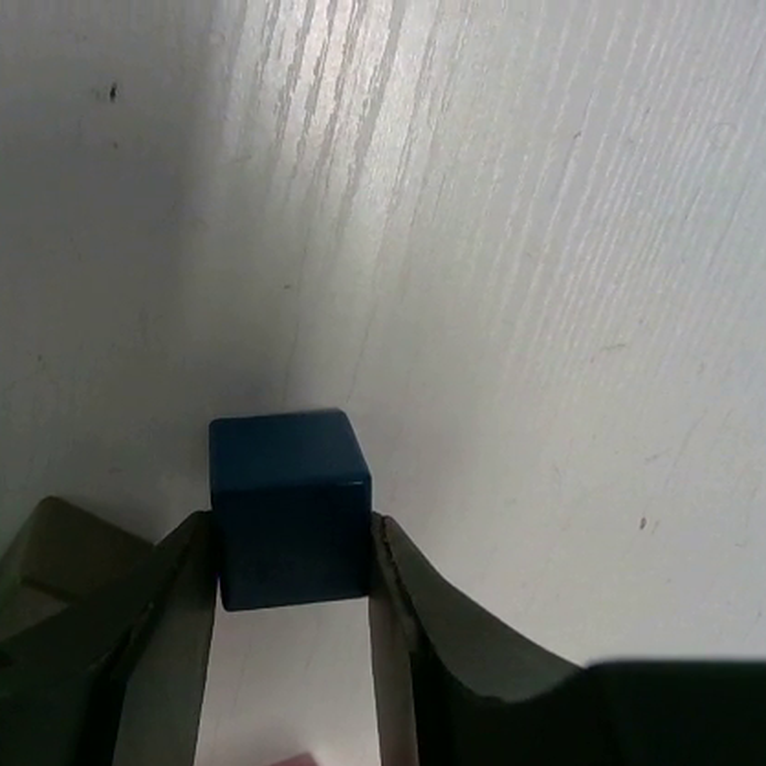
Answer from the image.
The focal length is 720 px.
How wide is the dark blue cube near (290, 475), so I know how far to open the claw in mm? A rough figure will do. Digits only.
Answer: 29
